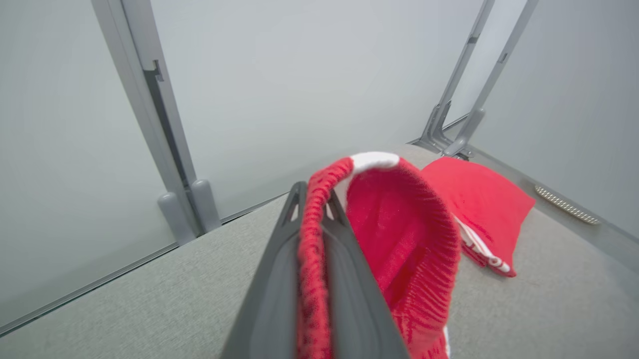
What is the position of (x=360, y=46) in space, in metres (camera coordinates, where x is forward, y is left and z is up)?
(0.610, -0.103, 0.312)

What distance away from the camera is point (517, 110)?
2.952 feet

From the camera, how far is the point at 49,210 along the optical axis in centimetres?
37.6

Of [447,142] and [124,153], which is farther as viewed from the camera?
[447,142]

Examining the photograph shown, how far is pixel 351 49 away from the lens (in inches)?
23.54

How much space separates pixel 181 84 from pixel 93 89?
0.122 m

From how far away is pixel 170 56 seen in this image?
0.381 meters

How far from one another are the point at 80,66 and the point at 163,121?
136 mm

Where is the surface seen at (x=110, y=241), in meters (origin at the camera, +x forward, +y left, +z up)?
(0.469, 0.414, -0.141)

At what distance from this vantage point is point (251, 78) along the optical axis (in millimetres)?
487

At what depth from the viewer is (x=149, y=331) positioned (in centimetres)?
22.2

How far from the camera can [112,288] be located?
10.31 inches

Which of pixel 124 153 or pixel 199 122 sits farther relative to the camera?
pixel 199 122

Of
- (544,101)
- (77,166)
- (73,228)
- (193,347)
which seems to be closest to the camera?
(193,347)

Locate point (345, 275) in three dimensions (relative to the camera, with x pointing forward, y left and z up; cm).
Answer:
(6.5, -0.7, -2.8)

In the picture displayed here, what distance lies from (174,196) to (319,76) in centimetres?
42.1

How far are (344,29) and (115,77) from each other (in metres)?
0.452

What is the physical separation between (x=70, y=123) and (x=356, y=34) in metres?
0.574

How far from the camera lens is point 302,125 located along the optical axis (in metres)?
0.638

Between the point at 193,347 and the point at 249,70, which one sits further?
the point at 249,70

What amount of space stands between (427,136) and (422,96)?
225mm

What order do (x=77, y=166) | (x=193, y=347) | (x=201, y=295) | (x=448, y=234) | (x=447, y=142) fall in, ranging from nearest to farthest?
(x=448, y=234) → (x=193, y=347) → (x=201, y=295) → (x=77, y=166) → (x=447, y=142)

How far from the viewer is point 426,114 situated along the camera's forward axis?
1038 millimetres
